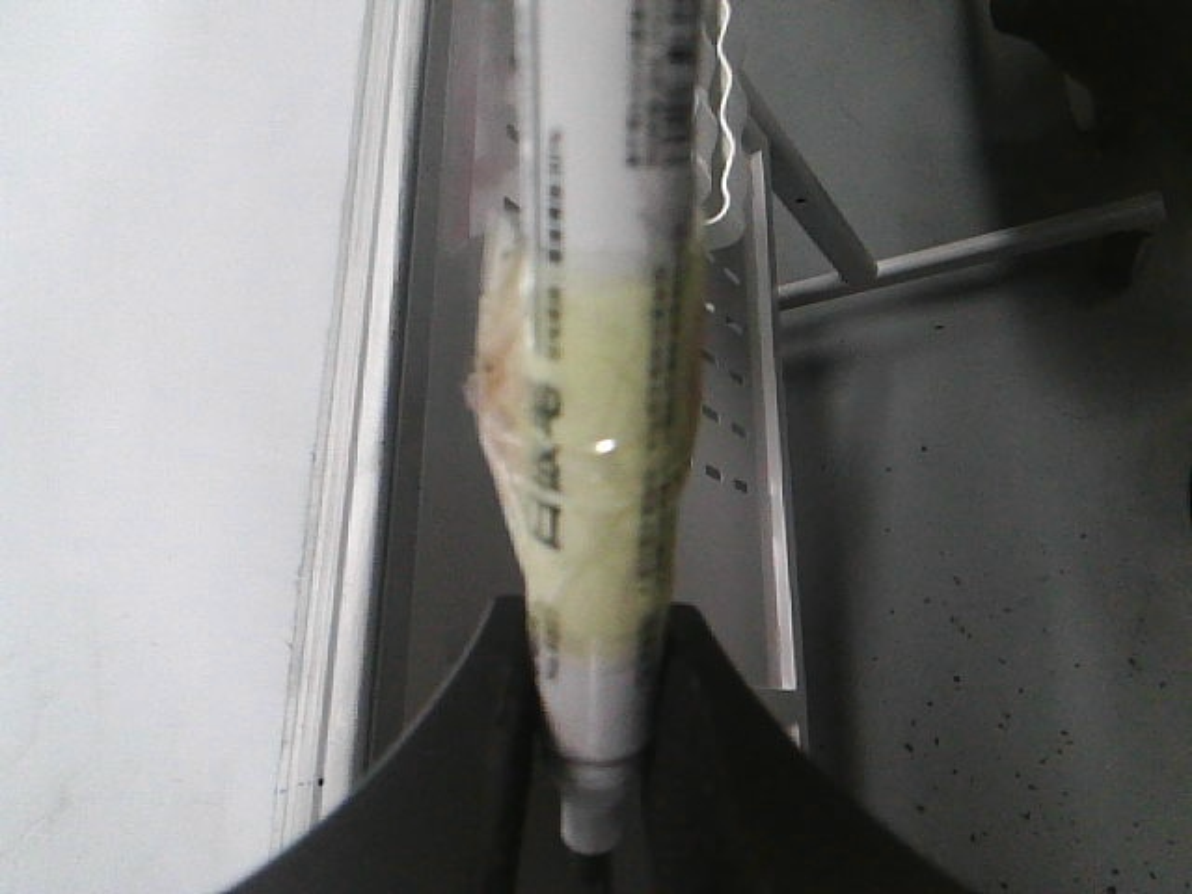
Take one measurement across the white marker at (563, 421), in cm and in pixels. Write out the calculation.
Actual size ≈ 2.3 cm
Edge pixels: (479, 417), (693, 429)
Apparent size = sqrt((693 - 479)^2 + (429 - 417)^2) = 214 px
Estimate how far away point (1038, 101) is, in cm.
105.9
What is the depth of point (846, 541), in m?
1.030
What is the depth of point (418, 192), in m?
0.295
